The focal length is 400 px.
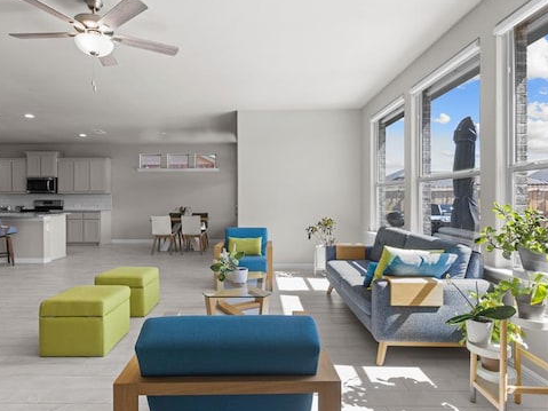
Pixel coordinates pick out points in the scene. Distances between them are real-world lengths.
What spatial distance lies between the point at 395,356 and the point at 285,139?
4466mm

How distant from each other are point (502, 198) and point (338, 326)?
178 cm

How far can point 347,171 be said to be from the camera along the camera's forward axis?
691 centimetres

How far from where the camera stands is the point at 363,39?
3.94 meters

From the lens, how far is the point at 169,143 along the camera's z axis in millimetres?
10979

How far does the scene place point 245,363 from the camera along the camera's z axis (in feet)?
4.42

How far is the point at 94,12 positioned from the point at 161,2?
0.55m

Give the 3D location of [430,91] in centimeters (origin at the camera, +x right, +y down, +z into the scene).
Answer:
(177, -130, 456)

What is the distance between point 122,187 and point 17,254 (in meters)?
4.09

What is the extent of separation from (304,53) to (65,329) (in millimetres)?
3449

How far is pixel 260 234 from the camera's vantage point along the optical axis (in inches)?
227

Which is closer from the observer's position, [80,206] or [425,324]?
[425,324]

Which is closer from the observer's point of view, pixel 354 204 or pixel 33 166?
pixel 354 204

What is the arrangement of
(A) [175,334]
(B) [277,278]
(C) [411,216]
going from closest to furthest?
(A) [175,334] → (C) [411,216] → (B) [277,278]

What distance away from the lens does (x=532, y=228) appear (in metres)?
2.19

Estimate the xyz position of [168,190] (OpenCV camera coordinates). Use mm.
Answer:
(-2965, -418, 11005)

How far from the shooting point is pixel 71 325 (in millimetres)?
2951

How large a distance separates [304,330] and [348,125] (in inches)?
234

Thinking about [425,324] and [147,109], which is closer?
[425,324]

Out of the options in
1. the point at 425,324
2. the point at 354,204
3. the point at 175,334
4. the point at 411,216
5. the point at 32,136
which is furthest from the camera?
the point at 32,136

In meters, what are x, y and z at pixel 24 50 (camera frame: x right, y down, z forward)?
(-2.63, -1.63, 4.05)

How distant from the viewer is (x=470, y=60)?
371 centimetres

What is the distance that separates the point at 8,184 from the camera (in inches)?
408
